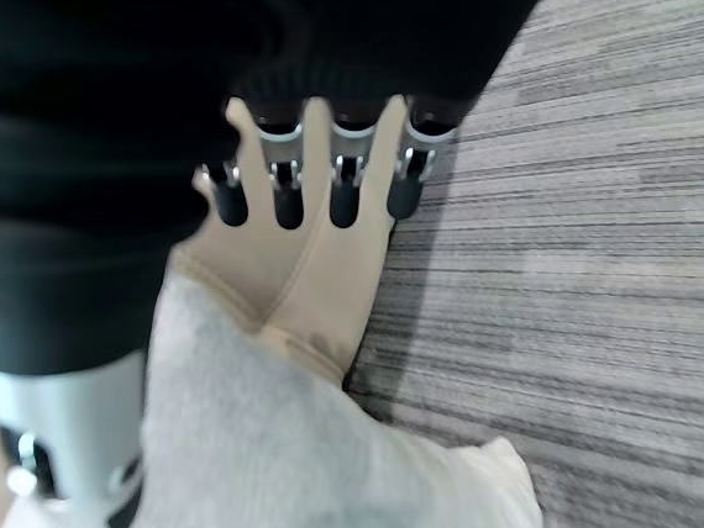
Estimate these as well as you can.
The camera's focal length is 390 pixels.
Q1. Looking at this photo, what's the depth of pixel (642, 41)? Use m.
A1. The camera is 0.493 m from pixel (642, 41).

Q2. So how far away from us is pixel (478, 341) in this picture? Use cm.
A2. The camera is 39.6 cm from pixel (478, 341).

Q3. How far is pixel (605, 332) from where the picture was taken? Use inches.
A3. Approximately 14.0 in.

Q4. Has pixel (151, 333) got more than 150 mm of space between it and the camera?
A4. No.

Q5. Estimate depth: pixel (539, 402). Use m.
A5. Its depth is about 0.348 m.

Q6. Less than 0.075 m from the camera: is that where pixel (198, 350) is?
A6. No.

